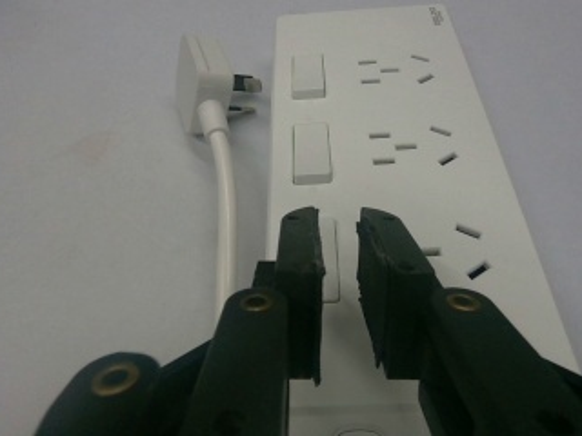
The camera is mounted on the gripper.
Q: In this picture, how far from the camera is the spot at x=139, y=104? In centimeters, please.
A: 21.2 cm, roughly.
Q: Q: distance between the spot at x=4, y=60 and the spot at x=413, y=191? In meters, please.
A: ~0.258 m
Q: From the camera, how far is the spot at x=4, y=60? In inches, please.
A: Close to 9.6 in.
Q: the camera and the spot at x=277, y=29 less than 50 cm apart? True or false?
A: true
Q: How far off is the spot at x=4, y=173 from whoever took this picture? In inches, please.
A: Roughly 7.6 in from the viewpoint.
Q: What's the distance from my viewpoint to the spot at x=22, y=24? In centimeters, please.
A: Maybe 26.5 cm.
